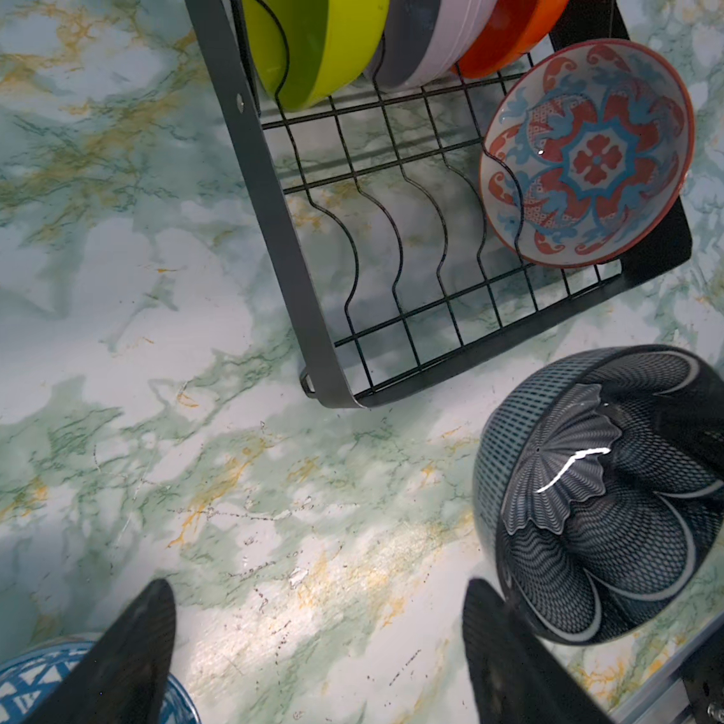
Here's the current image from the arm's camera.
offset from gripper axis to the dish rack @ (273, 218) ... Left 1.9 cm / up 4.9 cm.
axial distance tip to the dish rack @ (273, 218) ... 16.7 cm.
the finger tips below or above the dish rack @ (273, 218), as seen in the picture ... Below.
